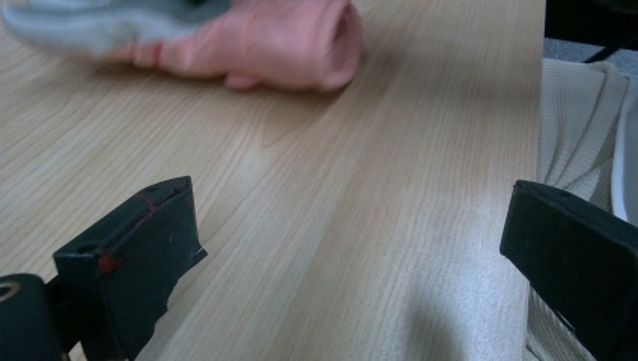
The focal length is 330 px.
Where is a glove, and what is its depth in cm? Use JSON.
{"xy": [280, 42], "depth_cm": 16.0}
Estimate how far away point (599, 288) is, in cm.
6.4
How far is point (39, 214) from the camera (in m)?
0.148
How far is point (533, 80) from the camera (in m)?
0.191
